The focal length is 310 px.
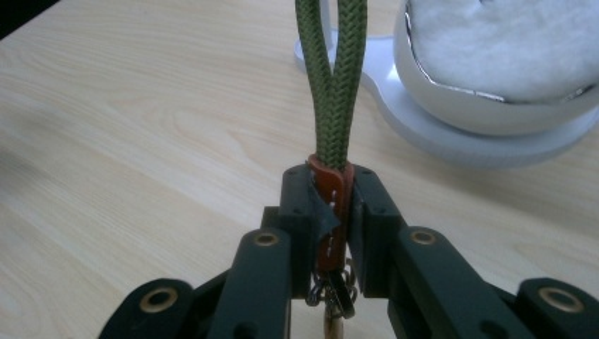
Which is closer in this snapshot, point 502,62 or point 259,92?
point 502,62

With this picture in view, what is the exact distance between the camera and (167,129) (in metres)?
0.298

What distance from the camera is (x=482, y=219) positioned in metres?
0.203

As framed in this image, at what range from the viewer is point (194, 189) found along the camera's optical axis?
25.4cm

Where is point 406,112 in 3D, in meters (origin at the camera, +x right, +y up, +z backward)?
(0.086, 0.046, -0.246)

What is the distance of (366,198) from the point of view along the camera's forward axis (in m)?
0.078

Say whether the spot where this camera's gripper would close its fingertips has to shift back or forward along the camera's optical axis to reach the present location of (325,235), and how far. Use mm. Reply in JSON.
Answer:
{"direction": "back", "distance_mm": 27}

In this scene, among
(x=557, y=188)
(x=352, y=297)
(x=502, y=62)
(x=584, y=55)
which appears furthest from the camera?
(x=557, y=188)

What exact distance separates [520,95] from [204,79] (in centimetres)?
28.3

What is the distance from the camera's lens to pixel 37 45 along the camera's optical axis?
1.393 ft

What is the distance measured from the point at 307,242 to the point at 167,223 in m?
0.199

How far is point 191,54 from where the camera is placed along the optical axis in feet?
1.181

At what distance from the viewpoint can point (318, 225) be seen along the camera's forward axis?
0.085 meters

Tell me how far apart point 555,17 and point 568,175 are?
0.118 meters

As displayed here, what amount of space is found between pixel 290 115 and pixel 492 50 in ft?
0.536

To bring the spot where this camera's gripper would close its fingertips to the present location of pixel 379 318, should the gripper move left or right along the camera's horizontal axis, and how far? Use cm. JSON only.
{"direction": "right", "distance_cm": 3.9}

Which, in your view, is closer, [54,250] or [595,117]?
[595,117]

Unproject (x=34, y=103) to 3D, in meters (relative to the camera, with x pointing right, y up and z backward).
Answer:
(-0.306, 0.076, -0.352)

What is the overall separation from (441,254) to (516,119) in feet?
0.513

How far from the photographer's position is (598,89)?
0.153 m

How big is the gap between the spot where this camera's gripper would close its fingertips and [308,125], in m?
0.167

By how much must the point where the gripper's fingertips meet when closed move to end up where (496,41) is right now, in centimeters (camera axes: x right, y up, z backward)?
(9.8, 7.6, -5.2)

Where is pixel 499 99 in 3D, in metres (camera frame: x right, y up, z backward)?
(0.110, 0.038, -0.167)

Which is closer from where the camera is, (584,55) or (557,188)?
(584,55)

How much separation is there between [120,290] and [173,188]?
0.275 ft

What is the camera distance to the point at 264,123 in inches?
11.09

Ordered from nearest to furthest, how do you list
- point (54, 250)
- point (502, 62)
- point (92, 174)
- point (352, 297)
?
point (352, 297) → point (502, 62) → point (54, 250) → point (92, 174)
